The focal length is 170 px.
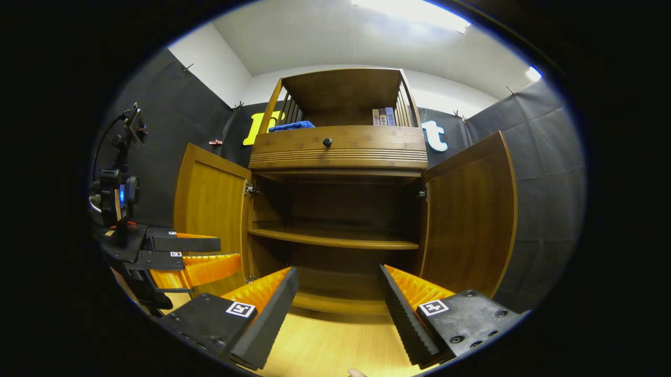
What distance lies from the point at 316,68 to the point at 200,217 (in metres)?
2.447

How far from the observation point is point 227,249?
0.396 metres

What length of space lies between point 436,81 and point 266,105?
1819mm

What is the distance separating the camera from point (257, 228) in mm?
573

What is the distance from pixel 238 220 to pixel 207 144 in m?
0.875

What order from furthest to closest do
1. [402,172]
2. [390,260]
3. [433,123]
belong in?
[433,123] → [390,260] → [402,172]

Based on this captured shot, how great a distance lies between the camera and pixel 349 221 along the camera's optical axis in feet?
2.698

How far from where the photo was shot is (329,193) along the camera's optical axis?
2.833 feet

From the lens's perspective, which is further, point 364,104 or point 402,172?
point 364,104

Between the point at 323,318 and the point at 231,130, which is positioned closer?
the point at 323,318

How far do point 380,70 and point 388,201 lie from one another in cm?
73.5

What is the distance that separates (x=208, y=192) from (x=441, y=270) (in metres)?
0.581

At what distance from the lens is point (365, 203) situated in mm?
824

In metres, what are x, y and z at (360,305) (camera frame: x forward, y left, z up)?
(0.478, -0.086, -0.463)

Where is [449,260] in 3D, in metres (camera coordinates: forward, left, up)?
(0.255, -0.226, -0.154)

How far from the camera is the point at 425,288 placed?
0.086 metres

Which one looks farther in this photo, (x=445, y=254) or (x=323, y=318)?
(x=323, y=318)

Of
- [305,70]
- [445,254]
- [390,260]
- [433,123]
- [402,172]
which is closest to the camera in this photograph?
[445,254]

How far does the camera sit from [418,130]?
17.39 inches

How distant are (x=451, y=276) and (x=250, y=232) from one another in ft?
1.923

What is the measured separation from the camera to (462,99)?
1.135 m

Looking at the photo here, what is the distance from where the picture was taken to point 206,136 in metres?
0.856

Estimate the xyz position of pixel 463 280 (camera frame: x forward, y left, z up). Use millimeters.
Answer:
(191, -221, -175)
